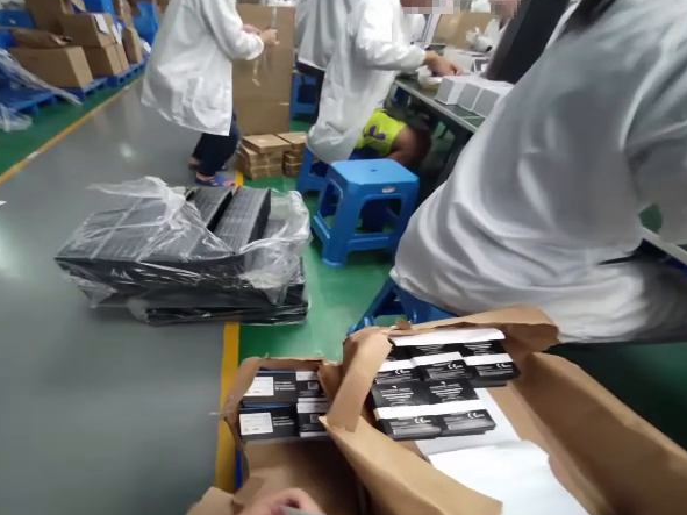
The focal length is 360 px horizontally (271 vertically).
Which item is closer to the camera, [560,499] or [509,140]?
[560,499]

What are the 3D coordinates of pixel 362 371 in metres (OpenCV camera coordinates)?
(0.024, 0.193, 0.450)

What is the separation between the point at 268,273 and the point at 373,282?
0.830m

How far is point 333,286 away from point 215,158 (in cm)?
121.3

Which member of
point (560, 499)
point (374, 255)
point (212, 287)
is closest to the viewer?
point (560, 499)

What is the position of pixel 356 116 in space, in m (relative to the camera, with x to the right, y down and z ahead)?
(0.038, -0.813, 1.814)

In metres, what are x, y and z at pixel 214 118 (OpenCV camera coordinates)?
(-0.649, -0.900, 1.889)

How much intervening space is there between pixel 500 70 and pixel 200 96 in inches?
49.33

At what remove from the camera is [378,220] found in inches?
75.17

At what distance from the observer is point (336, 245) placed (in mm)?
1585

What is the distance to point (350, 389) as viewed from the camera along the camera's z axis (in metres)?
0.427

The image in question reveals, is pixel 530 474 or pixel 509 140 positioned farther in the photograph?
pixel 509 140

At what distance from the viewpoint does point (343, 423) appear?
38.1 cm

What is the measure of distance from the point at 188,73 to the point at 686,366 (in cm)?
270.6

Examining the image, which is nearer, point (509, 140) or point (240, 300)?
point (509, 140)

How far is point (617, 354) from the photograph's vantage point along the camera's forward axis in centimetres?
189.5

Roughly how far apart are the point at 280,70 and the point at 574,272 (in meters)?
2.581

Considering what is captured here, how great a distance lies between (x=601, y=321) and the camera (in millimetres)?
718

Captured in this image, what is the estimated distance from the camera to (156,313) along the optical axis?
42.83 inches

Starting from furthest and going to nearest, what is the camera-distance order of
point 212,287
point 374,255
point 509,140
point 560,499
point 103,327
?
point 374,255
point 103,327
point 212,287
point 509,140
point 560,499

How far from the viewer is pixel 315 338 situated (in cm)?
122.0

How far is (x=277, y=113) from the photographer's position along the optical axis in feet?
9.326

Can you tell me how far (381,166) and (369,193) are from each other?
0.607ft
